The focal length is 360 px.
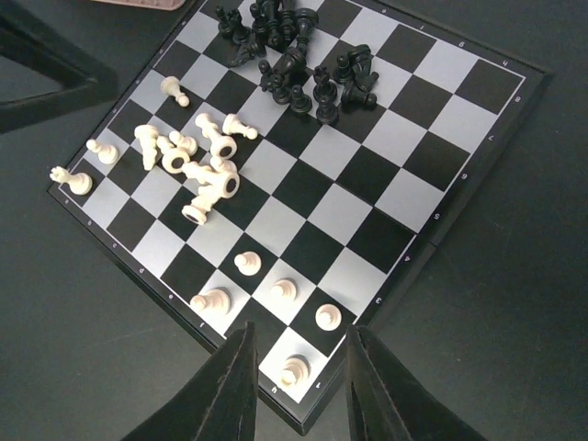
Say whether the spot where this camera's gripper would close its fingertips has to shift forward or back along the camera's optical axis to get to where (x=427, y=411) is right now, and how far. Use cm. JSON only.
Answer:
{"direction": "back", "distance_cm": 4.2}

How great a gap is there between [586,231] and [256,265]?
0.678ft

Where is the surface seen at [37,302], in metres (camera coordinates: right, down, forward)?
(-0.209, 0.067, 0.293)

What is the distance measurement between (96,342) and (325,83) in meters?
0.26

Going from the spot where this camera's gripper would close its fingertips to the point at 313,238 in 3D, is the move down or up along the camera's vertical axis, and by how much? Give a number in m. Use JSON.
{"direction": "up", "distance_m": 0.022}

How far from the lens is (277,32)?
27.2 cm

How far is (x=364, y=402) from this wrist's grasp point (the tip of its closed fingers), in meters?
0.03

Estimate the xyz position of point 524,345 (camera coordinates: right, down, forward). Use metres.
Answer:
(0.140, 0.074, 0.212)

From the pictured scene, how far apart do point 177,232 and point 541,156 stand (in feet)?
0.83

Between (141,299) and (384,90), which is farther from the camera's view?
(141,299)

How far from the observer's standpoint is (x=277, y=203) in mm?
250

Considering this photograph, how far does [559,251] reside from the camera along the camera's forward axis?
0.22 meters

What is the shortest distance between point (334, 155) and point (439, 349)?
14.2 centimetres

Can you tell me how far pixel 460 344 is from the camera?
220 mm

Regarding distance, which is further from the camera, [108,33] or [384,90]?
[108,33]

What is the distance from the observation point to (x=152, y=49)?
0.33 metres

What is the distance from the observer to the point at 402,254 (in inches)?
8.89

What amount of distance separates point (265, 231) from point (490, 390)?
169 mm

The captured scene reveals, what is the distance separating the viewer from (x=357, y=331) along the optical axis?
8.5cm

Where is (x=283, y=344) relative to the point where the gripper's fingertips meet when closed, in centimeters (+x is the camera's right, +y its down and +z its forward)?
(-0.7, 4.4, 13.2)

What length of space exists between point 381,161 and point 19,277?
31.1 cm

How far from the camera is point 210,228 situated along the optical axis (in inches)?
10.10

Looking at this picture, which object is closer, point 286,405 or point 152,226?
point 286,405

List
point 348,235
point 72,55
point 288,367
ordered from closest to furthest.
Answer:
point 72,55 → point 288,367 → point 348,235

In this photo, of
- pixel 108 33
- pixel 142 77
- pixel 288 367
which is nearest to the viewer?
pixel 288 367

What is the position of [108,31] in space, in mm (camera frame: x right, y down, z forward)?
(-177, -185, 347)

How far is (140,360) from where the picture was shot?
263 millimetres
